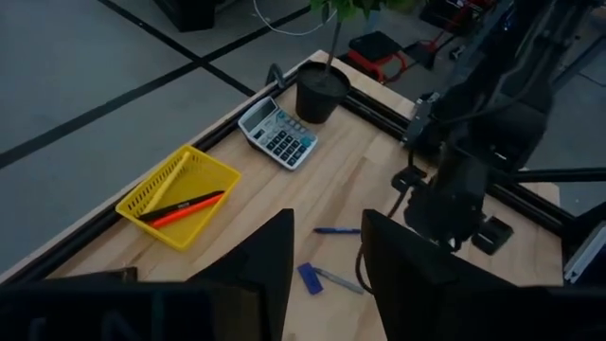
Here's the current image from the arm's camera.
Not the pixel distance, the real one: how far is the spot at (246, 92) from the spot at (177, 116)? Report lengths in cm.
49.1 cm
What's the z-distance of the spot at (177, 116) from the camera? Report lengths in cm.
173.3 cm
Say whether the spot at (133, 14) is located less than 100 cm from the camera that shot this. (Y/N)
N
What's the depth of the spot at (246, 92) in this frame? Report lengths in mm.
2017 mm
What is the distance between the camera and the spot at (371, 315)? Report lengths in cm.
47.3 cm
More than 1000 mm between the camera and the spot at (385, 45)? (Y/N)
Y
